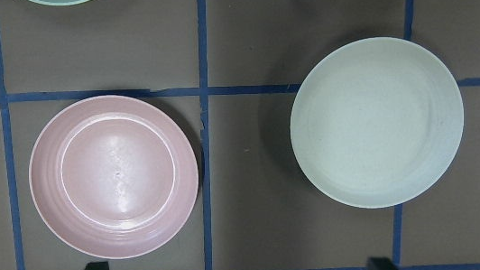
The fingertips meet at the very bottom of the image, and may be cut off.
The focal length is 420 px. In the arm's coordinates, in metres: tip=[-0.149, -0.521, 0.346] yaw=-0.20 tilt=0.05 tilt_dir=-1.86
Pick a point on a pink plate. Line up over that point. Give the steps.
Pink plate: at (115, 169)
Spot straight below the gripper: (214, 121)
Offset right in the image ~ -0.123 m
Offset up in the image ~ -0.058 m
Image right, in the arm's axes = (cos(yaw), sin(yaw)) = (cos(-0.20), sin(-0.20)) = (0.980, -0.199)
Image up, in the arm's axes = (-sin(yaw), cos(yaw)) = (0.199, 0.980)
Move = offset right * image right + offset up * image up = -0.123 * (0.980, -0.199) + (-0.058) * (0.199, 0.980) = (-0.132, -0.032) m
New position = tip + move = (-0.149, -0.521) + (-0.132, -0.032) = (-0.281, -0.553) m
Distance to move = sqrt((-0.132)**2 + (-0.032)**2) = 0.136 m
Lined up to begin with (within 0.02 m)? 0.136 >= 0.02, so no
